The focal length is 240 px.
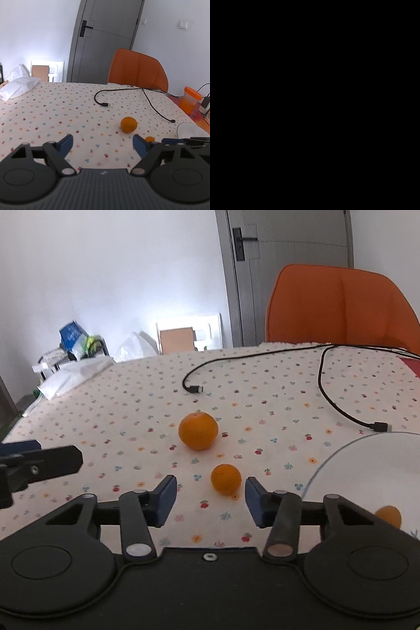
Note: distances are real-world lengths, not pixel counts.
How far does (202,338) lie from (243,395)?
1422mm

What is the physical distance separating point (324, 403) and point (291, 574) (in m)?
0.262

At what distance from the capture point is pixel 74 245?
122.8cm

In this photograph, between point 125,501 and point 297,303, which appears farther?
point 297,303

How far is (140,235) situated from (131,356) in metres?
0.869

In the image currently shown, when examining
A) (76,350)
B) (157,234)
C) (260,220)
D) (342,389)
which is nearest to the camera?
(342,389)

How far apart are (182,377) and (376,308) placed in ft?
1.904

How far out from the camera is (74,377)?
0.411 m

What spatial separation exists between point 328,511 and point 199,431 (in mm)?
162

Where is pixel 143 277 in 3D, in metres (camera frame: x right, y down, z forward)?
(-0.457, -0.982, 1.407)

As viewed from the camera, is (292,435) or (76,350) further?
(76,350)

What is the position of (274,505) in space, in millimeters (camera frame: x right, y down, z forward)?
(27, 36, 94)

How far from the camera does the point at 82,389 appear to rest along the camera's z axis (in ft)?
1.345

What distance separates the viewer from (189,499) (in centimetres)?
19.6

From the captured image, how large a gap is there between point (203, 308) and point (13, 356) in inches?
81.43

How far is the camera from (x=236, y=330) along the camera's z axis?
1.579m

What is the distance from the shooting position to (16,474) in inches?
3.55

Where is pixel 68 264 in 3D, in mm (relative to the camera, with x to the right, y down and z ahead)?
(-1088, -1201, 1321)

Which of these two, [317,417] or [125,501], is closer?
[125,501]

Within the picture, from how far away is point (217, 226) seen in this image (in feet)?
3.764

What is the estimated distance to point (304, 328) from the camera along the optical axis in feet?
1.805

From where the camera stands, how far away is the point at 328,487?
0.147m

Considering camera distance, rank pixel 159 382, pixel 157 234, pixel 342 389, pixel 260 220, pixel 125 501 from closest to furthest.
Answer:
pixel 125 501, pixel 342 389, pixel 159 382, pixel 260 220, pixel 157 234
